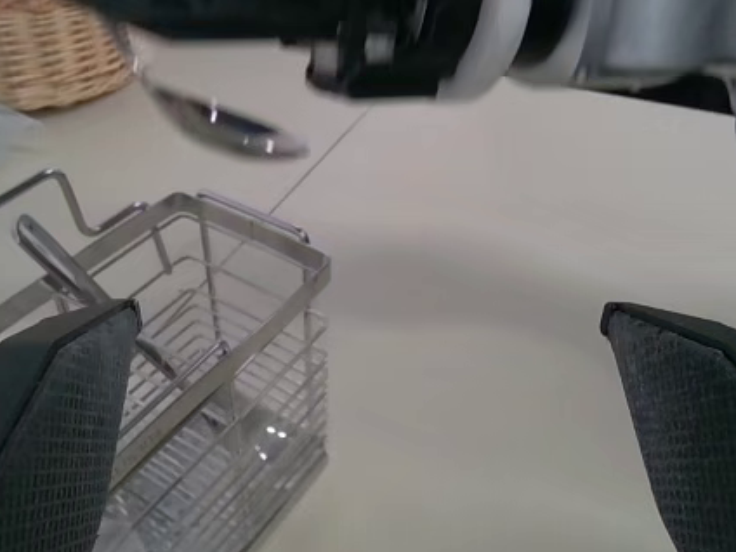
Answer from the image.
**How far is the spot at pixel x=341, y=16 from me, looking through this camera?
(1) 13.2 centimetres
(2) 26.7 centimetres
(3) 18.8 centimetres
(4) 9.3 centimetres**
3

**Tell me the distance from the viewpoint to the spot at pixel x=51, y=367.
(1) 2.1 centimetres
(2) 7.0 centimetres
(3) 3.8 centimetres**
2

**Work out whether the spot at pixel x=575, y=49 or the spot at pixel x=724, y=396 is the more distant one.
(1) the spot at pixel x=724, y=396
(2) the spot at pixel x=575, y=49**
2

**Please estimate how far the spot at pixel x=51, y=367 lies from the spot at pixel x=724, y=396.
(1) 7.2 centimetres
(2) 1.9 centimetres
(3) 3.7 centimetres**
1

